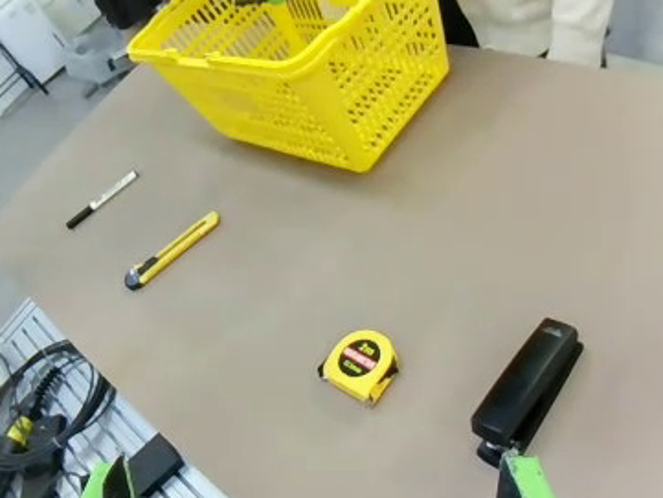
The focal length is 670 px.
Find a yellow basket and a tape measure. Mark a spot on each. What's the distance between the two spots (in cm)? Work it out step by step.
Yellow basket: at (316, 76), depth ≈ 61.3 cm
Tape measure: at (362, 368), depth ≈ 56.5 cm
Offset across the image ≈ 26.9 cm
Depth offset = 61.3 − 56.5 = 4.8 cm
Distance = √(offset across the image² + depth offset²) = √(26.9² + 4.8²) = 27.3 cm
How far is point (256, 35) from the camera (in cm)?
92.1
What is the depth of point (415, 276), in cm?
62.6
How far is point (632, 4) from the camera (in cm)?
210.3
